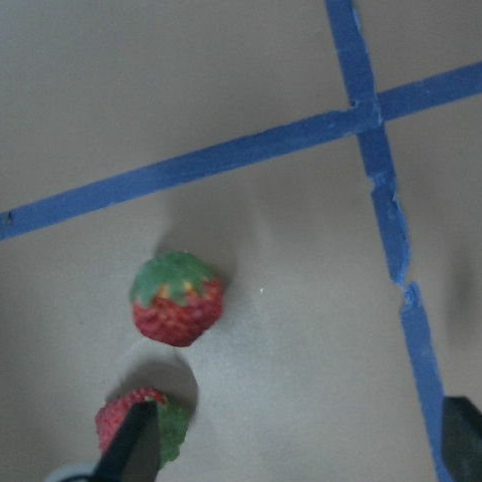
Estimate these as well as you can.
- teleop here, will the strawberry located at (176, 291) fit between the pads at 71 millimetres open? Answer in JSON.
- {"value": true}
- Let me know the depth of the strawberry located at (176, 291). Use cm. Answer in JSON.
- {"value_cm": 16}
